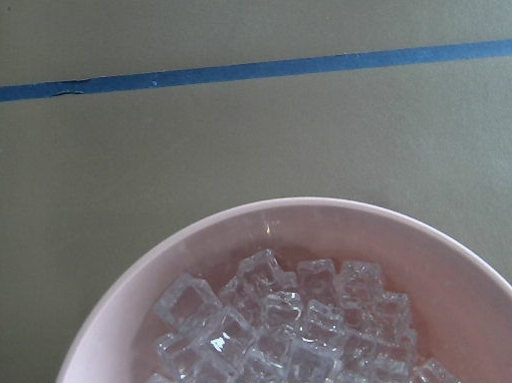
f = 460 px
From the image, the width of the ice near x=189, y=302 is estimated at 0.03 m.
